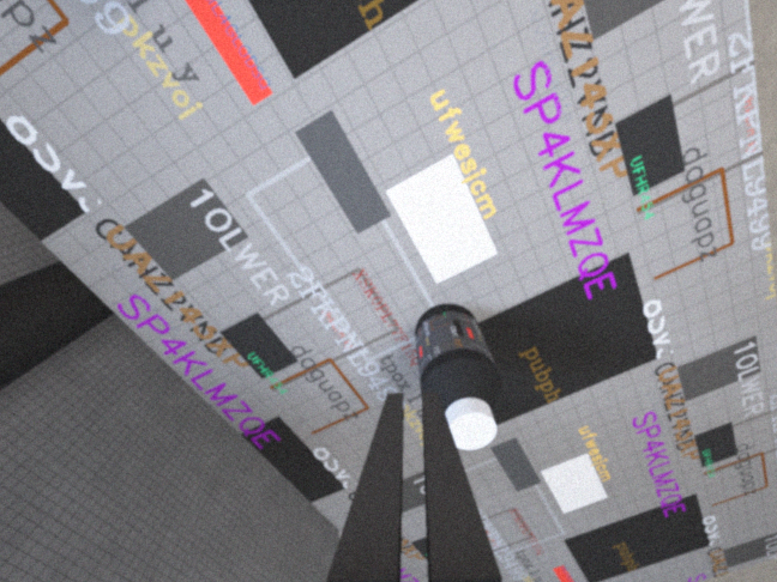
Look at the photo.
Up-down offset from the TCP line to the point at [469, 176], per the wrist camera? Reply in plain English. The gripper-frame vertical offset from the gripper line to the point at [469, 176] comes out to 0.05 m up.
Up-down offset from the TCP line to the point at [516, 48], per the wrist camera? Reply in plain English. The gripper-frame vertical offset from the gripper line to the point at [516, 48] comes out to 0.13 m up.
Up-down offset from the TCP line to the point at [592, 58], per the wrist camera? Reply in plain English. The gripper-frame vertical offset from the gripper line to the point at [592, 58] comes out to 0.13 m up.
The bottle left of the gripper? no
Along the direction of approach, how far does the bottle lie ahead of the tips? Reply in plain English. In the gripper's forward direction, the gap from the tips to the bottle measures 0.09 m.
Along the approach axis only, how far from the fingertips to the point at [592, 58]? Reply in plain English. For the fingertips to be even with the point at [592, 58], the arm must advance 0.18 m.
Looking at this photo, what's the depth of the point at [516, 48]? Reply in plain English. The z-distance from the camera to the point at [516, 48] is 0.23 m.
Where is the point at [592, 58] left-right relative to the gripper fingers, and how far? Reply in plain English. The lateral move that lines the hand up with the point at [592, 58] is 0.12 m right.
